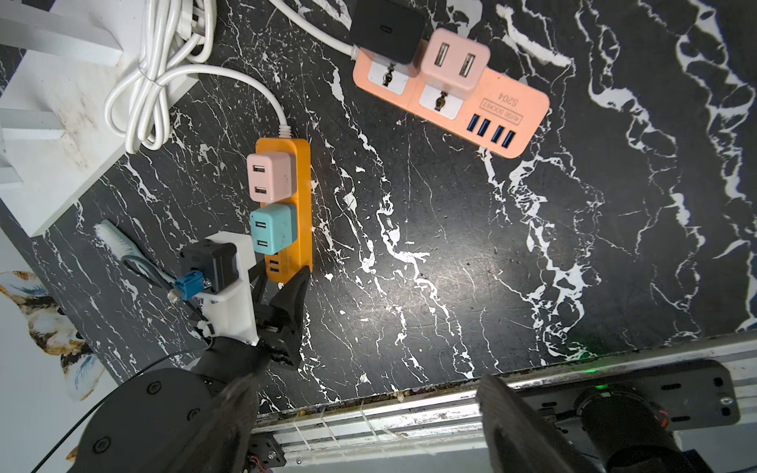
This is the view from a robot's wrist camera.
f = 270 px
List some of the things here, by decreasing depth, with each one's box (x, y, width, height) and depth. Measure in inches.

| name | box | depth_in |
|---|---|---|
| white brush | [94, 219, 80, 65] | 16.2 |
| white cable | [104, 0, 187, 153] | 10.9 |
| white cable | [269, 0, 90, 60] | 9.6 |
| pink charger | [247, 151, 50, 52] | 9.2 |
| orange power strip | [353, 49, 196, 109] | 8.4 |
| black charger | [350, 0, 76, 76] | 6.8 |
| pink charger | [421, 29, 69, 70] | 6.8 |

